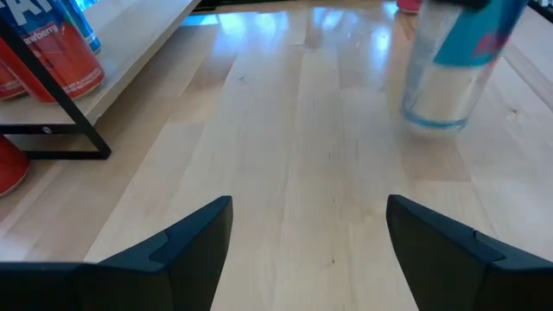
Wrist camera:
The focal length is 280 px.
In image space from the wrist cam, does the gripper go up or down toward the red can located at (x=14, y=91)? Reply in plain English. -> To line up on the red can located at (x=14, y=91), the camera view shows the gripper should go up.
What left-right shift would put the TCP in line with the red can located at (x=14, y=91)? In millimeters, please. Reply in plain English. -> The arm's lateral step to align the jaws with the red can located at (x=14, y=91) is 263 millimetres to the left.
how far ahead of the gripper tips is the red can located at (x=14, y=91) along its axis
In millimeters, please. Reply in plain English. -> Projected onto the approach axis, the distance from the fingertips to the red can located at (x=14, y=91) comes to 172 millimetres.
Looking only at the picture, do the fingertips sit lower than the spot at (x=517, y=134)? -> Yes.
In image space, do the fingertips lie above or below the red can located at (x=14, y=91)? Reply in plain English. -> The fingertips appear below the red can located at (x=14, y=91) in the camera image.
